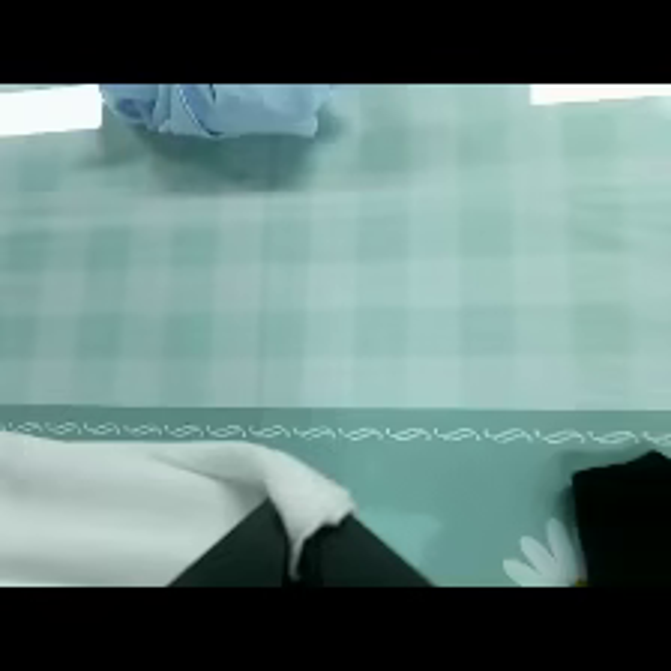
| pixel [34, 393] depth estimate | 592 mm. |
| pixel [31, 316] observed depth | 612 mm. |
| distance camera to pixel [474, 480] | 505 mm. |
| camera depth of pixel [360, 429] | 531 mm. |
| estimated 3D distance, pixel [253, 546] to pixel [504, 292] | 439 mm. |
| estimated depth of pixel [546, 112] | 573 mm. |
